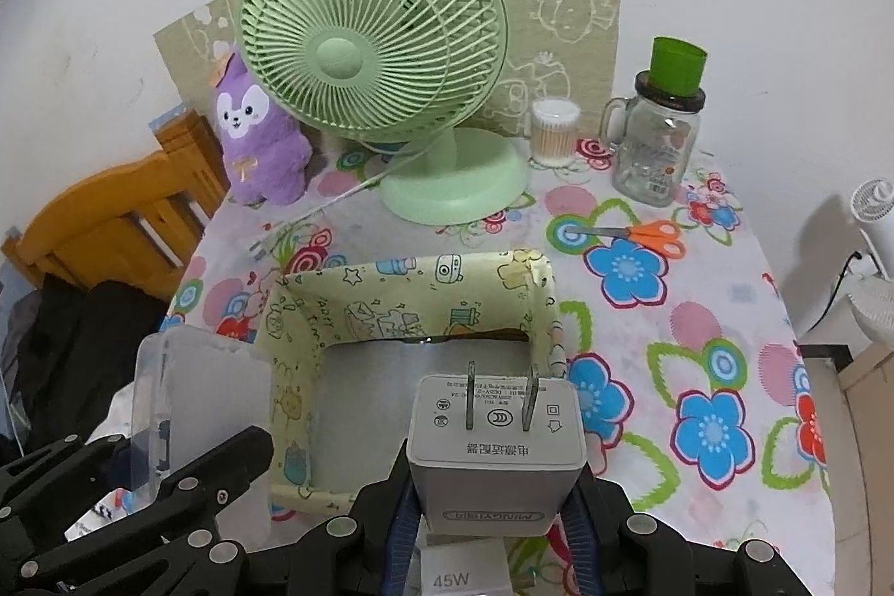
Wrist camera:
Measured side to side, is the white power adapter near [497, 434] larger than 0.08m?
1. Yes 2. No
2.
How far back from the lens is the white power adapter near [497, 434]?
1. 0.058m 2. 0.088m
2.
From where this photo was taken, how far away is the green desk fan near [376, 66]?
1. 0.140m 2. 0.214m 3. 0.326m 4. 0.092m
2.
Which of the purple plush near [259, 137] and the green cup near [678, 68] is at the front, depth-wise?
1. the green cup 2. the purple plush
1.
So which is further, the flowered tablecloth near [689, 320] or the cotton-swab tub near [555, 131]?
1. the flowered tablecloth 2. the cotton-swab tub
2.
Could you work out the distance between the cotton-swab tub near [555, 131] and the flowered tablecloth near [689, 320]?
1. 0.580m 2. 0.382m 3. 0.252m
3.
